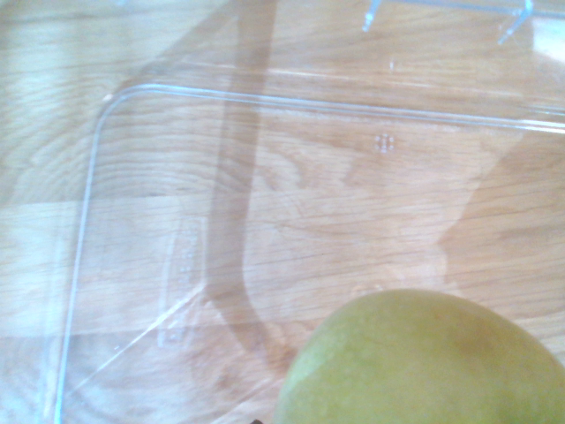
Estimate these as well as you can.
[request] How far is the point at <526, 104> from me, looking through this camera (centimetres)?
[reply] about 22.2 centimetres
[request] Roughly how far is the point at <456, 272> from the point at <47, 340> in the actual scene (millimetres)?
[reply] about 165 millimetres
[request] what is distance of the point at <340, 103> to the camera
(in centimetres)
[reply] about 21.8 centimetres
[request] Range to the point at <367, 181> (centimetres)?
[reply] about 21.8 centimetres
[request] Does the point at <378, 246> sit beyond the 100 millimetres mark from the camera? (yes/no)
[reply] yes
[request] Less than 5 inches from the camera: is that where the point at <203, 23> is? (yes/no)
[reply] no
